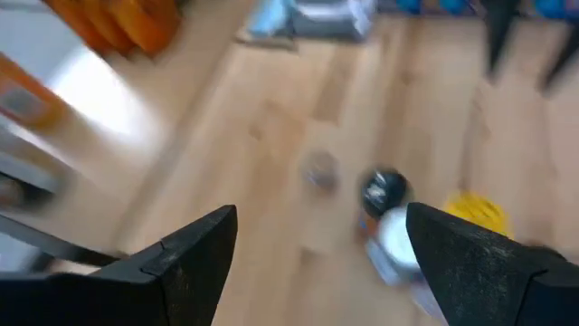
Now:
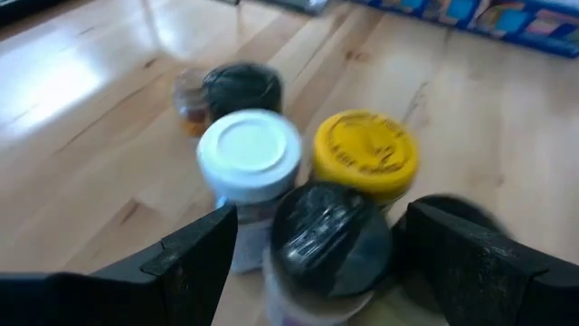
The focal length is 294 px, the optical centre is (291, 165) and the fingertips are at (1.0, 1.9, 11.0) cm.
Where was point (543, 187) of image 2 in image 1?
out of view
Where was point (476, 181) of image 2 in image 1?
[536, 180]
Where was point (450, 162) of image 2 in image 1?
[512, 169]
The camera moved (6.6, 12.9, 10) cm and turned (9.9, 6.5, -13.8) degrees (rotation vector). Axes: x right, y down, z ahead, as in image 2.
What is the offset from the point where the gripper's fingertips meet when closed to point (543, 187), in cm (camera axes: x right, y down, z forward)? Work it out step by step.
Match in image 1: out of view, so can't triangulate
Estimated depth ~ 26.3 cm
Right of the camera ~ 22.9 cm
Down from the camera ~ 2.0 cm
From the fingertips = (right, down, depth) - fingertips = (22.9, 2.0, 26.3) - (1.0, 1.9, 11.0) = (21.9, 0.1, 15.3) cm
Between the fingers? no
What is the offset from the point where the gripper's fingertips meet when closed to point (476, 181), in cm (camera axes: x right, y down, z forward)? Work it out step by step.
Match in image 1: (536, 180)
Lens distortion: small
Without the rotation = (536, 180) rotated by (-9.9, -6.5, 13.8) degrees = (477, 280)
Shift in y = 280 - 181 = 99 px
Pixels from centre = 280 - 165 = 115 px
Depth = (focal length * move down - pixels from centre * move ahead) / shift = (294 * 12.9 - 115 * 10) / 99 = (3792.6 - 1150) / 99 = 2642.6 / 99 = 26.7 cm
Right of the camera ~ 17.0 cm
Down from the camera ~ 1.5 cm
From the fingertips = (right, down, depth) - fingertips = (17.0, 1.5, 26.7) - (1.0, 1.9, 11.0) = (16.0, -0.4, 15.7) cm
Between the fingers? no
